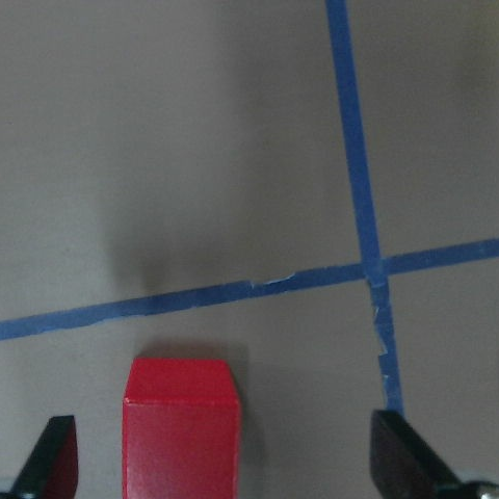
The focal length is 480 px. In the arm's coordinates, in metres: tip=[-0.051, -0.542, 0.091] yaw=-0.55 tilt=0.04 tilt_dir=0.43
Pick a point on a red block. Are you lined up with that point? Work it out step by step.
Red block: at (181, 408)
Going straight down, the gripper lands at: (205, 350)
Error right in the picture ≈ -0.013 m
Error up in the picture ≈ -0.010 m
Picture right, in the arm's axes = (cos(yaw), sin(yaw)) = (cos(-0.55), sin(-0.55)) = (0.853, -0.523)
Picture up, in the arm's axes = (-sin(yaw), cos(yaw)) = (0.523, 0.853)
Move = error right · picture right + error up · picture up = -0.013 · (0.853, -0.523) + (-0.010) · (0.523, 0.853) = (-0.016, -0.002) m
New position = tip + move = (-0.051, -0.542) + (-0.016, -0.002) = (-0.067, -0.544) m
Distance to move = √((-0.016)² + (-0.002)²) = 0.016 m
Lined up (within 0.02 m)? 0.016 < 0.02, so yes
